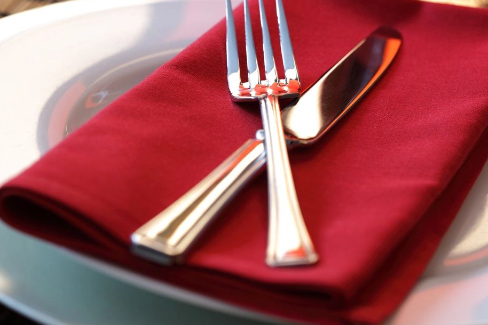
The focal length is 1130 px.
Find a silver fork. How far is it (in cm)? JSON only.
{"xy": [275, 149], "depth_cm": 41.6}
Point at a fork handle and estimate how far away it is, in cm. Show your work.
Pixel: (283, 196)
Endpoints: (267, 94), (292, 264)
Size in pixels = √((292 − 267)² + (264 − 94)²) = 172 px
Actual size ≈ 5.9 cm
Depth = focal length × actual size ÷ size in pixels = 1130 × 5.9 ÷ 172 = 38.8 cm
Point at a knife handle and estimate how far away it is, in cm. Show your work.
Pixel: (197, 208)
Endpoints: (140, 256), (262, 145)
Size in pixels = √((262 − 140)² + (256 − 145)²) = 165 px
Actual size ≈ 5.6 cm
Depth = focal length × actual size ÷ size in pixels = 1130 × 5.6 ÷ 165 = 38.4 cm
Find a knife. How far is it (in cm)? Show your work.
Pixel: (251, 155)
Endpoints: (140, 255), (399, 35)
Size in pixels = √((399 − 140)² + (255 − 35)²) = 340 px
Actual size ≈ 12.7 cm
Depth = focal length × actual size ÷ size in pixels = 1130 × 12.7 ÷ 340 = 42.2 cm
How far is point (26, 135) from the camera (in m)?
0.436
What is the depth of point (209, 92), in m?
0.461
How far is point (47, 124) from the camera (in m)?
0.451
